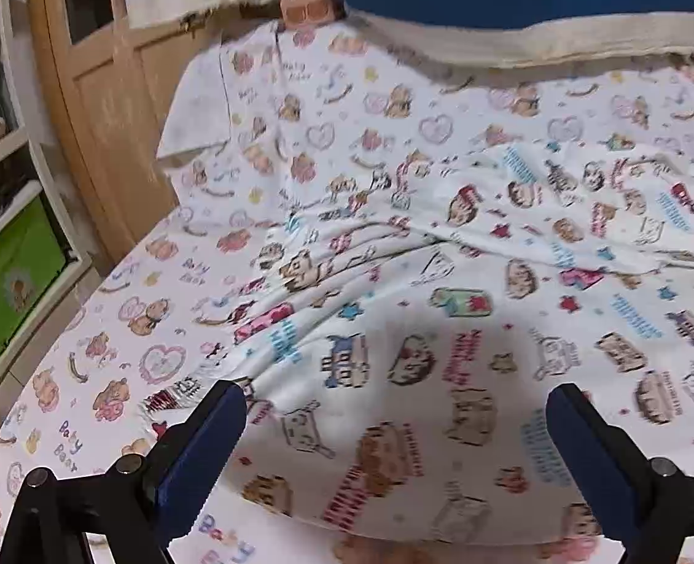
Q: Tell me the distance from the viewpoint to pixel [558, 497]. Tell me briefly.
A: The camera is separated from pixel [558, 497] by 0.13 metres.
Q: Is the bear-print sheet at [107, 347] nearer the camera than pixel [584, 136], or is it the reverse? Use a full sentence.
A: The bear-print sheet at [107, 347] and pixel [584, 136] differ in depth, and the closer of them is the bear-print sheet at [107, 347].
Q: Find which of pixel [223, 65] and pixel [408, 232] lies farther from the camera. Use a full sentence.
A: Seen from the camera, of pixel [223, 65] and pixel [408, 232] the further one is pixel [223, 65].
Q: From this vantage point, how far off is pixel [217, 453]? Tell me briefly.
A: The distance between the lens and pixel [217, 453] is 0.09 metres.
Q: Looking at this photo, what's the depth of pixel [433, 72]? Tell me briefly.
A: The range from the camera to pixel [433, 72] is 0.33 metres.
